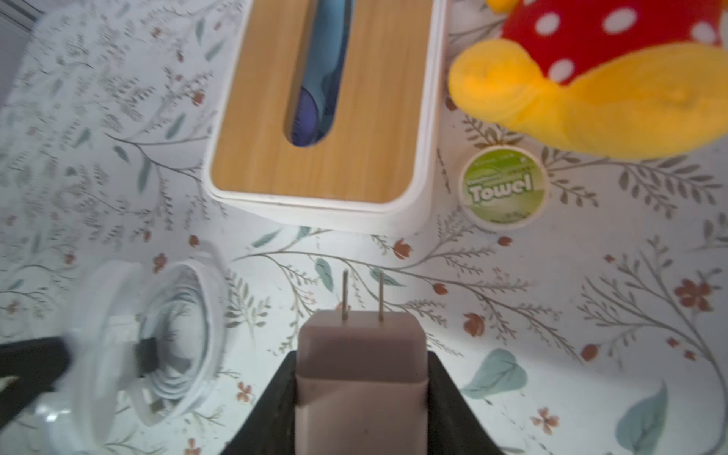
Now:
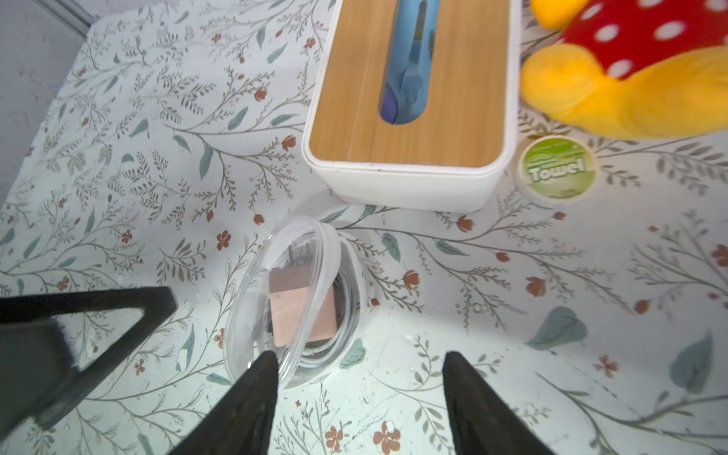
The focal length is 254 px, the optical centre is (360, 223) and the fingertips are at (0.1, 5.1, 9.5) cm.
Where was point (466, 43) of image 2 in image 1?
[382, 43]
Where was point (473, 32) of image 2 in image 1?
[391, 29]
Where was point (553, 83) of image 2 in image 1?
[478, 93]
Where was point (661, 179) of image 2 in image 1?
[624, 197]
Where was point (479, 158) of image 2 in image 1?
[385, 191]
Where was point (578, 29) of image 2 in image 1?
[518, 19]
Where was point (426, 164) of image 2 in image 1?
[328, 197]
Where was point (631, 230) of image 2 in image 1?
[583, 259]
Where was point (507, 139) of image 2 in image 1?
[418, 168]
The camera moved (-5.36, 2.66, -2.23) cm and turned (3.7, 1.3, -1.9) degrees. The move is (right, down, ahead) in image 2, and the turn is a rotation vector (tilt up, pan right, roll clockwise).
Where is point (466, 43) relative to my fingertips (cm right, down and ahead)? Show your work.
In image 1: (382, 43)
Lens distortion: small
Corrected for the turn = (382, 43) rotated by (-3.7, -1.3, 1.9) degrees = (381, 68)
Disparity in x = 381 − 466 = -85 px
Pixels from centre = 381 − 360 = 21 px
Depth = (focal length × move right − pixels from centre × move ahead) ÷ disparity = (254 × (-5.36) − 21 × (-2.23)) ÷ (-85) = (-1361.44 − (-46.83)) ÷ (-85) = -1314.61 ÷ (-85) = 15.5 cm
Right of the camera ≈ 6.4 cm
Down from the camera ≈ -10.3 cm
From the fingertips = (right, down, depth) − fingertips = (6.4, -10.3, 15.5) − (0.1, 5.1, 9.5) = (6.3, -15.4, 6.0) cm
If I closed now, would that point be between the fingertips? no
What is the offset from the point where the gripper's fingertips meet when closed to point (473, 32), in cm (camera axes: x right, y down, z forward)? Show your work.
In image 1: (391, 29)
Lens distortion: small
Corrected for the turn = (391, 29) rotated by (-3.7, -1.3, 1.9) degrees = (390, 55)
Disparity in x = 390 − 473 = -83 px
Pixels from centre = 390 − 360 = 30 px
Depth = (focal length × move right − pixels from centre × move ahead) ÷ disparity = (254 × (-5.36) − 30 × (-2.23)) ÷ (-83) = (-1361.44 − (-66.9)) ÷ (-83) = -1294.54 ÷ (-83) = 15.6 cm
Right of the camera ≈ 6.9 cm
Down from the camera ≈ -11.0 cm
From the fingertips = (right, down, depth) − fingertips = (6.9, -11.0, 15.6) − (0.1, 5.1, 9.5) = (6.8, -16.1, 6.1) cm
If I closed now, would that point be between the fingertips? no
